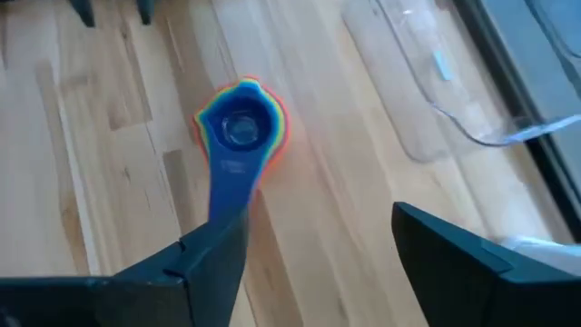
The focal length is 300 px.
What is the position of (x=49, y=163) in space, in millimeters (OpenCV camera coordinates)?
(-248, -1, 293)

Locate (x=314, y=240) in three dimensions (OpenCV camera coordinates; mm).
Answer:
(19, 77, 304)

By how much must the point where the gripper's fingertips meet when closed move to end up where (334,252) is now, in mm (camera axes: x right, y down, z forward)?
(29, 71, 194)

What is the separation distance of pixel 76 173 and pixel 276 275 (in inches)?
8.88

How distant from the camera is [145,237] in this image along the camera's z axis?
28.7cm

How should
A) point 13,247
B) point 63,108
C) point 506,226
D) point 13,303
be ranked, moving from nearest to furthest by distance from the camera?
1. point 13,303
2. point 13,247
3. point 63,108
4. point 506,226

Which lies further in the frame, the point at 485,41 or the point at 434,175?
the point at 485,41

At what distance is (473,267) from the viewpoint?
0.213 feet

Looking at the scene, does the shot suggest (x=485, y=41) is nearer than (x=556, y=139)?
No

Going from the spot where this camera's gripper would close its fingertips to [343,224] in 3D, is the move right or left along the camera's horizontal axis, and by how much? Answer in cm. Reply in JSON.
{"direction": "right", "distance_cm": 4.0}

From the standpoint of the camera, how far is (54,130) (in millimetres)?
301

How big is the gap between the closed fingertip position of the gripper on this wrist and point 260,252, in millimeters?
204

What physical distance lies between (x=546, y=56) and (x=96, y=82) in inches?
21.91

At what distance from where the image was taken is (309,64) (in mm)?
350

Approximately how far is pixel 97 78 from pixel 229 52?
146mm

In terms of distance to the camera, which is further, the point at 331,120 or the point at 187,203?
the point at 331,120

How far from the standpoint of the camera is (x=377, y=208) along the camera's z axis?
12.54 inches

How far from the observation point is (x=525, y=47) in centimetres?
38.7

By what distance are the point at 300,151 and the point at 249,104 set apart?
91 millimetres

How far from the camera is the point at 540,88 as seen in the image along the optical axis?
1.231 ft

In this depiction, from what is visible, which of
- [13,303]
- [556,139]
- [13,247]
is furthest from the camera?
[556,139]

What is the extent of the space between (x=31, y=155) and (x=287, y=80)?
27.6cm

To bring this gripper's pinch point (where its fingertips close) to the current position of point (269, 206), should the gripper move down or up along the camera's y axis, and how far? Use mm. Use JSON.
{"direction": "down", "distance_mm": 24}

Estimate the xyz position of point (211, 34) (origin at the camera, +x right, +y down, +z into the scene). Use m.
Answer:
(-0.100, -0.153, 0.345)

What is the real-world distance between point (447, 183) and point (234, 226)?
312mm

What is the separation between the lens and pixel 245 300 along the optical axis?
0.931 feet

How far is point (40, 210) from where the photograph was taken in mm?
282
